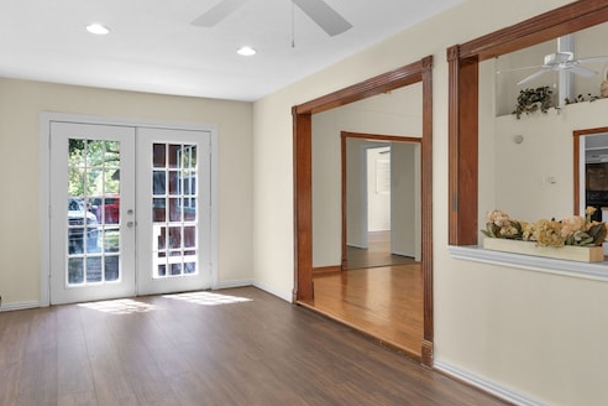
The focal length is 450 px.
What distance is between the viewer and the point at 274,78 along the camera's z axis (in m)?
4.83

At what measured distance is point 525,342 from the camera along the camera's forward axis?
2.63m

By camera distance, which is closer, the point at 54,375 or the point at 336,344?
the point at 54,375

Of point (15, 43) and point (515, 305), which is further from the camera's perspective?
point (15, 43)

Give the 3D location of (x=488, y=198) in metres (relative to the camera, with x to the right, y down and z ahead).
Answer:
(1.64, -0.04, 4.10)

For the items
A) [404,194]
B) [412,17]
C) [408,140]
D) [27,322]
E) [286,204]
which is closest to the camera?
[412,17]

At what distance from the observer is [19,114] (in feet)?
15.4

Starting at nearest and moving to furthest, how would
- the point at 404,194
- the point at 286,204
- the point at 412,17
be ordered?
1. the point at 412,17
2. the point at 286,204
3. the point at 404,194

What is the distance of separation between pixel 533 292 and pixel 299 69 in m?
2.98

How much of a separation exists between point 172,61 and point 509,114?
4674mm

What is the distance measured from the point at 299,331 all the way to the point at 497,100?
177 inches

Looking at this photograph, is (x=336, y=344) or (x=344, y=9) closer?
(x=344, y=9)

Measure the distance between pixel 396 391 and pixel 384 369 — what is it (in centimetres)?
36

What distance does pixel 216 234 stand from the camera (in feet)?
18.9

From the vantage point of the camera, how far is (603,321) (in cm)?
228

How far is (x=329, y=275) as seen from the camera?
661 centimetres

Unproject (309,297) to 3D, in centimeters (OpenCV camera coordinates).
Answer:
(6, 105, 500)

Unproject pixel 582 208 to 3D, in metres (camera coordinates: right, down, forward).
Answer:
(3.74, 0.08, 6.24)

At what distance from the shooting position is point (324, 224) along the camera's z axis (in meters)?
6.67

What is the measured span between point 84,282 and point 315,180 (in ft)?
10.8

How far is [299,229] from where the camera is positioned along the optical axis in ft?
16.4

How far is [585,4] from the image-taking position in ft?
7.78

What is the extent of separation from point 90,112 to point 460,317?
173 inches
